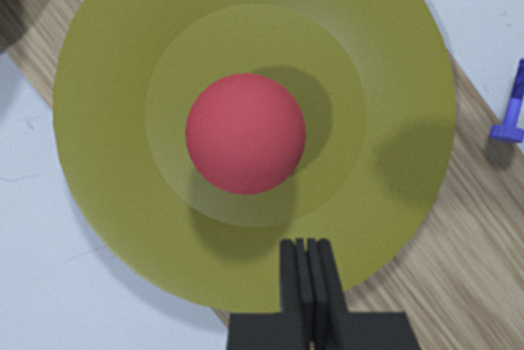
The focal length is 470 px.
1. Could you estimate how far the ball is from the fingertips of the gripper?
about 10 centimeters
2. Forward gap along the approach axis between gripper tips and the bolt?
about 16 centimeters
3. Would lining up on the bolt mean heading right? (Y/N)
Y
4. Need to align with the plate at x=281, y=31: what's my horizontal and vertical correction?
0 centimeters to the left / 5 centimeters up
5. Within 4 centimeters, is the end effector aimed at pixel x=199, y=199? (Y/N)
N
